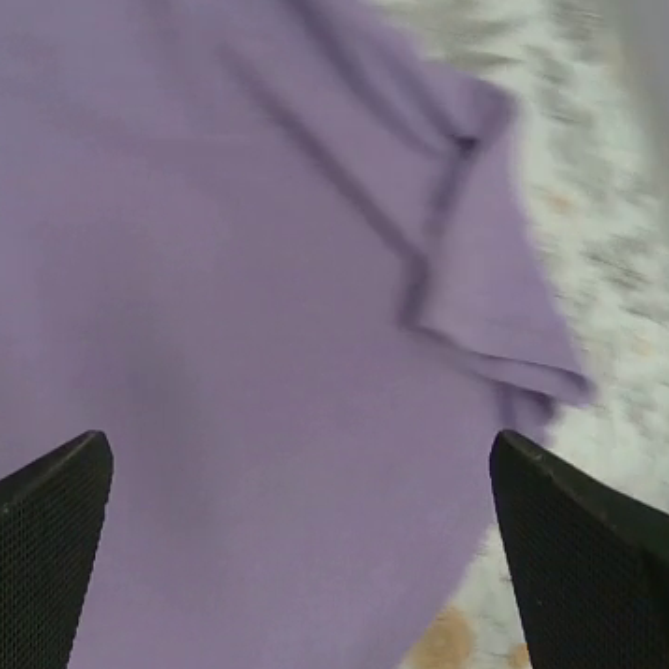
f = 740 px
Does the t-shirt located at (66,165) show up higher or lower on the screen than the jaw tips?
Higher.
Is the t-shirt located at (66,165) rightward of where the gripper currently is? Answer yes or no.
No.
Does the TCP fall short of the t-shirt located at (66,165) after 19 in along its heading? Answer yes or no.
No.
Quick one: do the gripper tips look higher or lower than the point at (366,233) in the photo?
Lower.
